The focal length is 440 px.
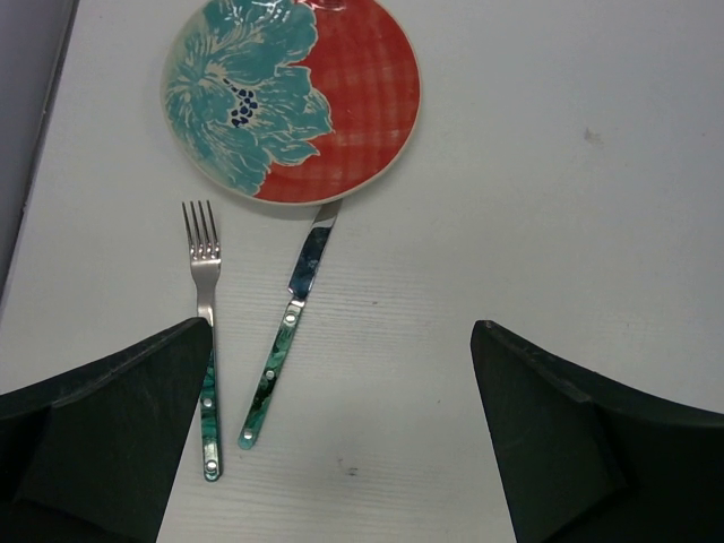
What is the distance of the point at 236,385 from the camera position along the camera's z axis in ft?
1.119

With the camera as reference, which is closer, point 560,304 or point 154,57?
point 560,304

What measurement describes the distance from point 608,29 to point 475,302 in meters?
0.302

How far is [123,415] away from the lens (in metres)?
0.095

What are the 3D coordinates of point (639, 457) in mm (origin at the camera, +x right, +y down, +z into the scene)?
(40, 25, 62)

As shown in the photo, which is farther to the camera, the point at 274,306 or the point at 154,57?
the point at 154,57

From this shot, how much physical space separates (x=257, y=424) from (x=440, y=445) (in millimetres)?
140

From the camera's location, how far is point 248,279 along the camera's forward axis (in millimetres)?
358

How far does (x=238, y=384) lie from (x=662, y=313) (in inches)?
13.85

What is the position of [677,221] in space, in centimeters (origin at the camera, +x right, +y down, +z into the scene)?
(28.0, -5.0, 38.2)

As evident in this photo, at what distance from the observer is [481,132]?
0.392m

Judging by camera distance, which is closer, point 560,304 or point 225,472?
point 225,472

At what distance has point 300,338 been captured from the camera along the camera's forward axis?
0.351 m

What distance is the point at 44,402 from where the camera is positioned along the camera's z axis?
0.254ft

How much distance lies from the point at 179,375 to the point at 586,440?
0.334 ft

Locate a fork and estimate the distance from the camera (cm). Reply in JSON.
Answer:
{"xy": [205, 294], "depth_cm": 35.2}

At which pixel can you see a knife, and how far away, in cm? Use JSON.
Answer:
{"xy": [289, 328], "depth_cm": 34.6}

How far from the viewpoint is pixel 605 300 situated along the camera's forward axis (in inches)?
14.41

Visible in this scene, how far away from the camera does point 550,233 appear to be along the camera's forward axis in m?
0.376
